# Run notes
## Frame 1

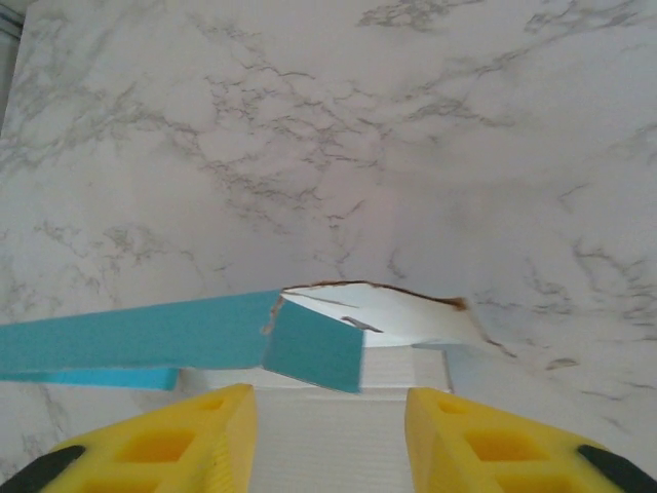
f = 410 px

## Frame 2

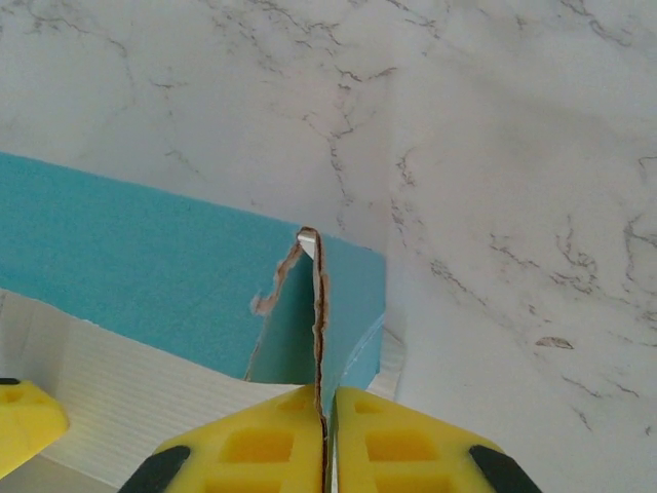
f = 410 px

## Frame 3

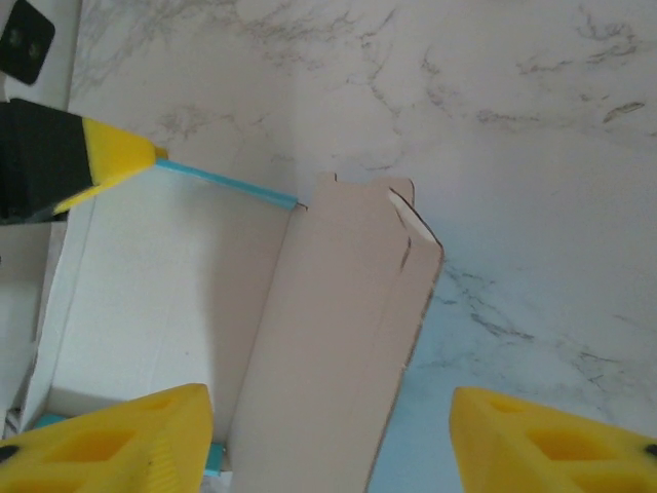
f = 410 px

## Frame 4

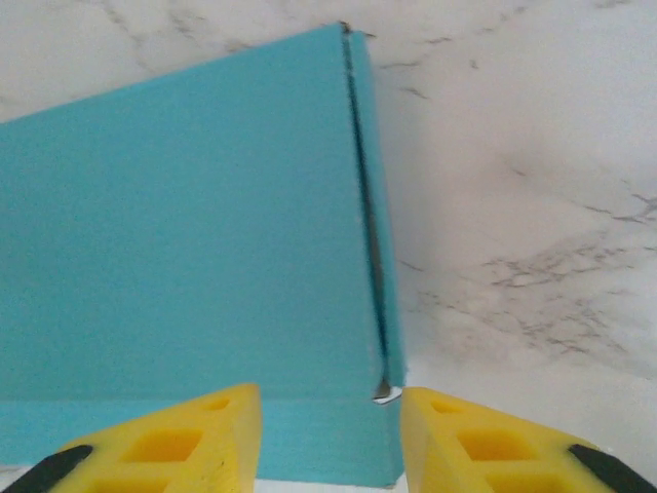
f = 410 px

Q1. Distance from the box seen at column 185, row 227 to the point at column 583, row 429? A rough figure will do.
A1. 17 cm

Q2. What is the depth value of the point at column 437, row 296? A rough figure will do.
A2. 16 cm

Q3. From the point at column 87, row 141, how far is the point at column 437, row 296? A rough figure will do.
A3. 17 cm

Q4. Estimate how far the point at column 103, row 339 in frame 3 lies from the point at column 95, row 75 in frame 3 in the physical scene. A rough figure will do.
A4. 45 cm

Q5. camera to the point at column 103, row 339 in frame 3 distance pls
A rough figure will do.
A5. 27 cm

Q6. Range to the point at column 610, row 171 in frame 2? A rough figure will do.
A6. 17 cm

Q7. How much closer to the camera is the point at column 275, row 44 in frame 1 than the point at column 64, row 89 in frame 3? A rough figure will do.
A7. 33 cm

